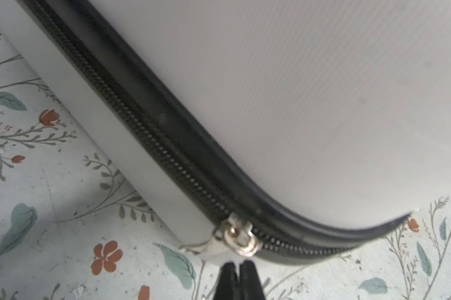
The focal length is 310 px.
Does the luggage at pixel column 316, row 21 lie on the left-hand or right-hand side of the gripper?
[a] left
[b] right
[b] right
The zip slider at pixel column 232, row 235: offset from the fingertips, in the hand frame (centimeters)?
Left by 0.1 cm, up by 1.3 cm, forward by 0.4 cm
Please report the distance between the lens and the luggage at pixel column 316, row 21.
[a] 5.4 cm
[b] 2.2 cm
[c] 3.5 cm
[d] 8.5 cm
[a] 5.4 cm
